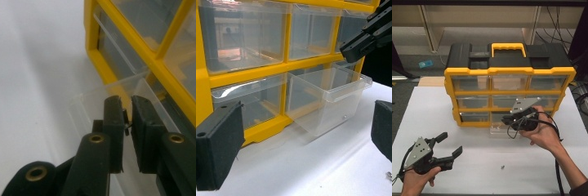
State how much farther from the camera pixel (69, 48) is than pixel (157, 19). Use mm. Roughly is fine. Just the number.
176
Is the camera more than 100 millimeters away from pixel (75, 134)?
yes
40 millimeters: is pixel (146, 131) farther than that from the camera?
yes
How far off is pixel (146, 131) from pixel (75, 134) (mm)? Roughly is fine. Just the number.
184
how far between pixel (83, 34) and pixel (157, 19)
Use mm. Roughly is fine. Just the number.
222
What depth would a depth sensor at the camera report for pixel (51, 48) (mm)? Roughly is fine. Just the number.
327
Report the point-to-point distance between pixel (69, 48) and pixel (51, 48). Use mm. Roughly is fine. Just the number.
33
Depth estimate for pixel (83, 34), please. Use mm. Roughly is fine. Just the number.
354
